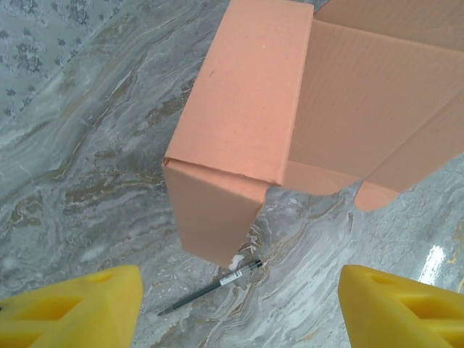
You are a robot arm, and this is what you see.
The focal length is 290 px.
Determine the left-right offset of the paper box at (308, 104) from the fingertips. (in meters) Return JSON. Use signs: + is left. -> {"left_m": -0.047}
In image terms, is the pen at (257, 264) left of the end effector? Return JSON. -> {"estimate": false}
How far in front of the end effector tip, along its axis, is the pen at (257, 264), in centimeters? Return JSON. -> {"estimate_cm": 18.5}
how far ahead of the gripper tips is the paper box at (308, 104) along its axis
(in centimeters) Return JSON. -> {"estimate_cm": 12.5}
